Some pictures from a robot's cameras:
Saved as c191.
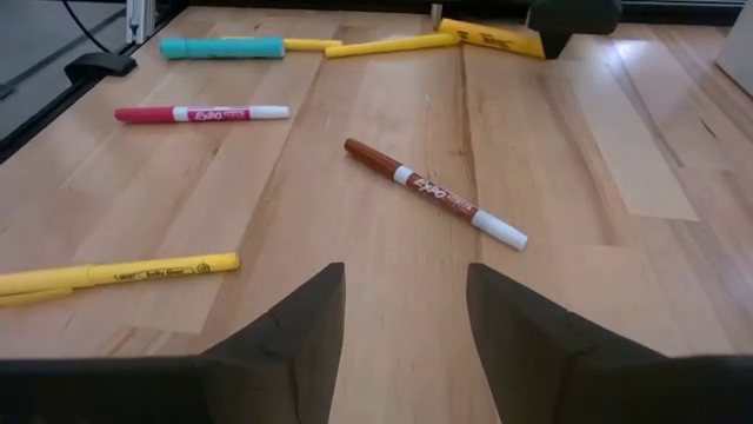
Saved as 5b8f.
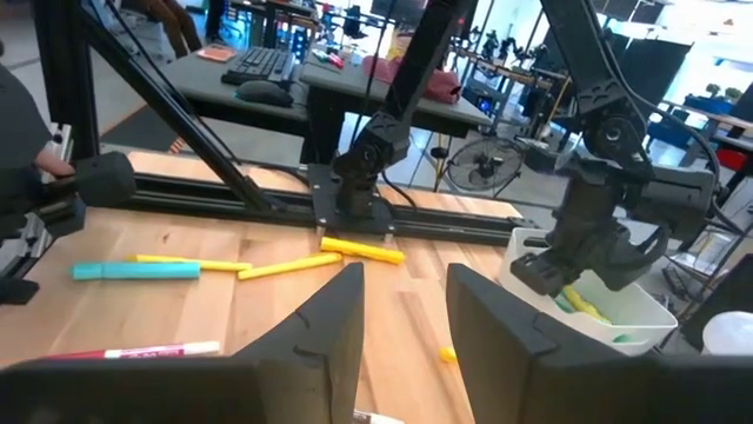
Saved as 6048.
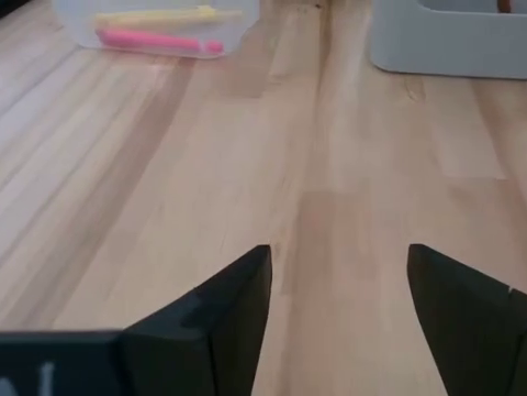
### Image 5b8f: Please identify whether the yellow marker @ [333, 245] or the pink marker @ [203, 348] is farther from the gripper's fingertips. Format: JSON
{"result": "yellow marker"}

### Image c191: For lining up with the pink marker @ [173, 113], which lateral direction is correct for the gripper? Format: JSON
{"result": "left"}

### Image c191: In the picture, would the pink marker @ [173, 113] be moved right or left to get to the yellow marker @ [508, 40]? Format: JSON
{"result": "right"}

